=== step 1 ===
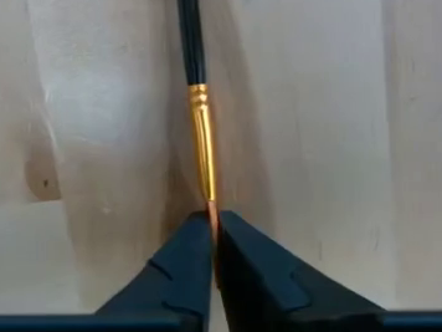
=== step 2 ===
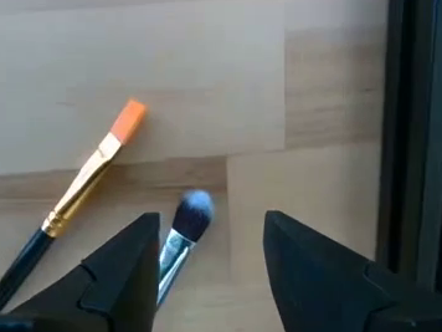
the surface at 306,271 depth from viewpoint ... 3 in
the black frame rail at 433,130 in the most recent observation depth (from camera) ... 4 in
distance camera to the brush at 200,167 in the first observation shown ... 4 in
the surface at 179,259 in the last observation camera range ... 5 in
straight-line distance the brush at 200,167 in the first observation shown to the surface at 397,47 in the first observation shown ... 2 in
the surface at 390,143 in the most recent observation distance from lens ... 5 in
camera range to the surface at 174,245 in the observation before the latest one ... 3 in
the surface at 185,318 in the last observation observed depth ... 5 in
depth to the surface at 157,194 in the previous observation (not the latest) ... 4 in
